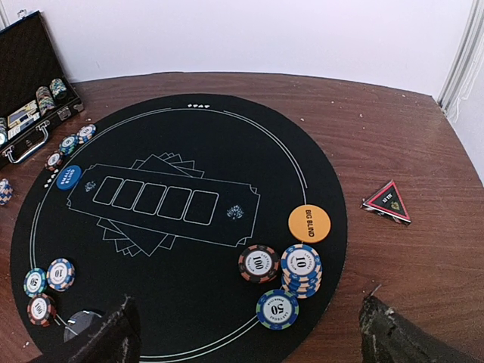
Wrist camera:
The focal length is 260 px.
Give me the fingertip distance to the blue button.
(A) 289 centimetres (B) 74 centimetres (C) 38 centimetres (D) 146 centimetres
(C) 38 centimetres

